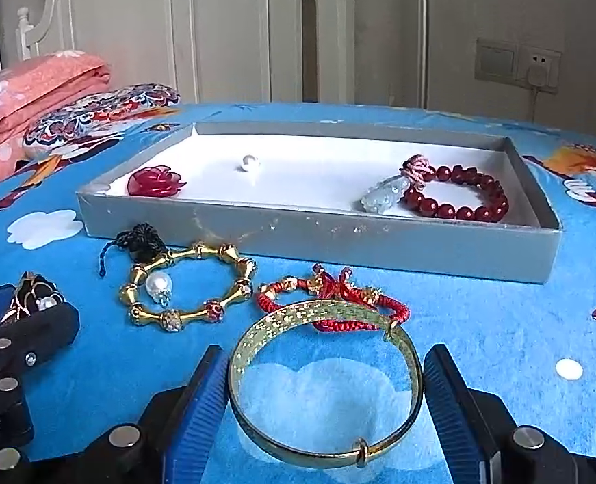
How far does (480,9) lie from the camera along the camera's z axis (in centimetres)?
70.0

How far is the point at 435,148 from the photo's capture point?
34.0cm

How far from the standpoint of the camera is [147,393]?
0.505 feet

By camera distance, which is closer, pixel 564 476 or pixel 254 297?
pixel 564 476

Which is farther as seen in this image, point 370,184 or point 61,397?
point 370,184

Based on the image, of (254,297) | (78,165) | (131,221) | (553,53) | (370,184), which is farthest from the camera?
(553,53)

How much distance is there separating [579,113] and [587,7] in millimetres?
226

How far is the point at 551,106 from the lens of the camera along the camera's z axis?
2.330 feet

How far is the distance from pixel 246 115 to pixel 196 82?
2.147 feet

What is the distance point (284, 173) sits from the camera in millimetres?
335

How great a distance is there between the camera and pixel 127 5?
1070 millimetres

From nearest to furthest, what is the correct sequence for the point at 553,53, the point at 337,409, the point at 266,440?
the point at 266,440 → the point at 337,409 → the point at 553,53

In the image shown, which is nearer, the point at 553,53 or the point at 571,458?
the point at 571,458

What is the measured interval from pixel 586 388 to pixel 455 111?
795 mm

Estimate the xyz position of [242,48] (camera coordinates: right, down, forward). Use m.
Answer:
(-0.141, -0.474, 0.957)

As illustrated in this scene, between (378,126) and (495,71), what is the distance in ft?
1.865

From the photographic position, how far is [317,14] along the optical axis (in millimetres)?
804

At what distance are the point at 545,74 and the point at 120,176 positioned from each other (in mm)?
786

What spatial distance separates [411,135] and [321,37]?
596 mm

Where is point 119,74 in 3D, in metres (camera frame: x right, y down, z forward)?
(-0.584, -0.543, 1.208)

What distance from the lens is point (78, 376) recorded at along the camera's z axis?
0.529 ft

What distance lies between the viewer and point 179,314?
18.8 cm

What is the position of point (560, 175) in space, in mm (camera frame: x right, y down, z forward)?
(241, -64, 334)
